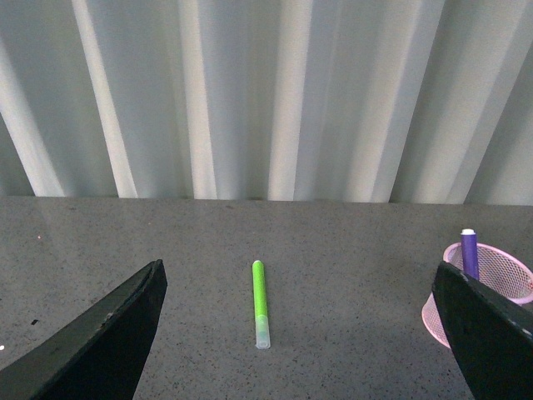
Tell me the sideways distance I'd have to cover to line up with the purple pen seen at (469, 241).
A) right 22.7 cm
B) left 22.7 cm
A) right 22.7 cm
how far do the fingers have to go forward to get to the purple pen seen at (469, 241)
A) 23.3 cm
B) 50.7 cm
A) 23.3 cm
